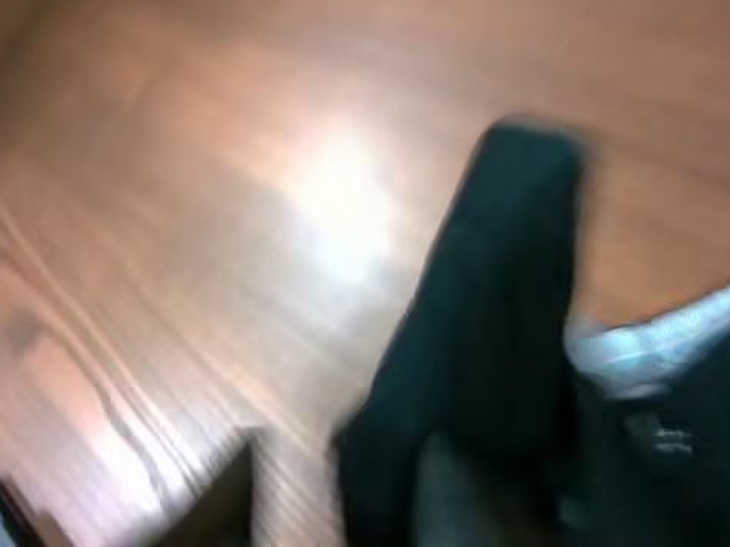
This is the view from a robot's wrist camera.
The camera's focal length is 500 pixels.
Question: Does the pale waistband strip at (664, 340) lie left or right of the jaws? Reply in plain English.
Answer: Right.

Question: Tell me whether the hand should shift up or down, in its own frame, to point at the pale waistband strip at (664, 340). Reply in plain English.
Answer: Shift down.

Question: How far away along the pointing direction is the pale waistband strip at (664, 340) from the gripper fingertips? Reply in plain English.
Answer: Approximately 18.3 cm.

